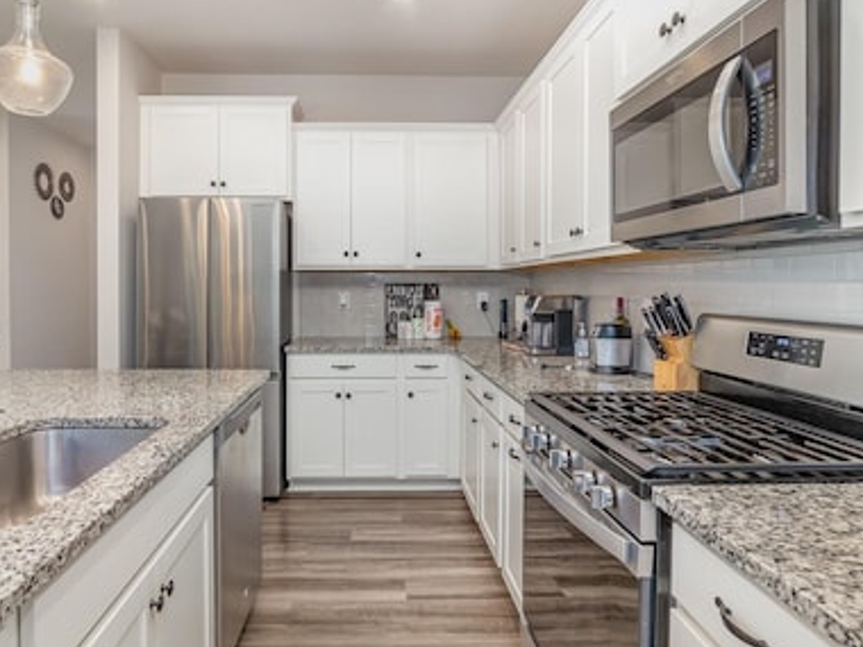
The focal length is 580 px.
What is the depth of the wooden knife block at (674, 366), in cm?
192.4
